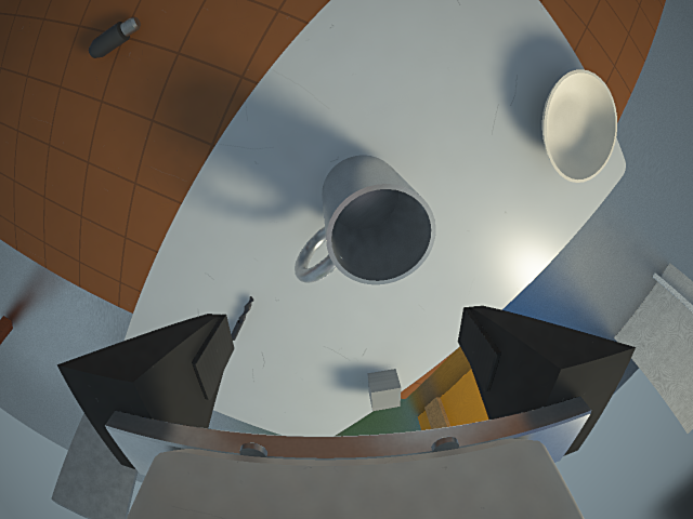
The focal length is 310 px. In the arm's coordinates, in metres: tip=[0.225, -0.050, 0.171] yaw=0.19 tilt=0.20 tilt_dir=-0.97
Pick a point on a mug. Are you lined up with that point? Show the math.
Mug: at (369, 225)
Where the gripper would land: (331, 229)
Error right in the image ≈ 0.036 m
Error up in the image ≈ -0.034 m
Image right, in the arm's axes = (cos(yaw), sin(yaw)) = (cos(0.19), sin(0.19)) = (0.982, 0.189)
Image up, in the arm's axes = (-sin(yaw), cos(yaw)) = (-0.189, 0.982)
Move = error right · image right + error up · image up = 0.036 · (0.982, 0.189) + (-0.034) · (-0.189, 0.982) = (0.042, -0.027) m
Target = tip + move = (0.225, -0.050) + (0.042, -0.027) = (0.267, -0.077) m
Distance to move = √(0.042² + (-0.027)²) = 0.050 m
Lined up (within 0.02 m)? 0.050 ≥ 0.02, so no
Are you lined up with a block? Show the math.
Block: at (384, 389)
Where the gripper would land: (331, 229)
Error right in the image ≈ 0.055 m
Error up in the image ≈ -0.232 m
Image right, in the arm's axes = (cos(yaw), sin(yaw)) = (cos(0.19), sin(0.19)) = (0.982, 0.189)
Image up, in the arm's axes = (-sin(yaw), cos(yaw)) = (-0.189, 0.982)
Move = error right · image right + error up · image up = 0.055 · (0.982, 0.189) + (-0.232) · (-0.189, 0.982) = (0.098, -0.217) m
Target = tip + move = (0.225, -0.050) + (0.098, -0.217) = (0.323, -0.267) m
Distance to move = √(0.098² + (-0.217)²) = 0.238 m
Lined up (within 0.02 m)? 0.238 ≥ 0.02, so no
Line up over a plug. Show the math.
Plug: at (114, 37)
Where the gripper would land: (331, 229)
Error right in the image ≈ -0.156 m
Error up in the image ≈ 0.147 m
Image right, in the arm's axes = (cos(yaw), sin(yaw)) = (cos(0.19), sin(0.19)) = (0.982, 0.189)
Image up, in the arm's axes = (-sin(yaw), cos(yaw)) = (-0.189, 0.982)
Move = error right · image right + error up · image up = -0.156 · (0.982, 0.189) + 0.147 · (-0.189, 0.982) = (-0.181, 0.115) m
Target = tip + move = (0.225, -0.050) + (-0.181, 0.115) = (0.044, 0.065) m
Distance to move = √((-0.181)² + 0.115²) = 0.214 m
Lined up to begin with (within 0.02 m)? 0.214 ≥ 0.02, so no
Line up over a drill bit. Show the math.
Drill bit: at (242, 319)
Where the gripper would land: (331, 229)
Error right in the image ≈ -0.092 m
Error up in the image ≈ -0.127 m
Image right, in the arm's axes = (cos(yaw), sin(yaw)) = (cos(0.19), sin(0.19)) = (0.982, 0.189)
Image up, in the arm's axes = (-sin(yaw), cos(yaw)) = (-0.189, 0.982)
Move = error right · image right + error up · image up = -0.092 · (0.982, 0.189) + (-0.127) · (-0.189, 0.982) = (-0.066, -0.142) m
Target = tip + move = (0.225, -0.050) + (-0.066, -0.142) = (0.159, -0.192) m
Distance to move = √((-0.066)² + (-0.142)²) = 0.157 m
Lined up to begin with (within 0.02 m)? 0.157 ≥ 0.02, so no
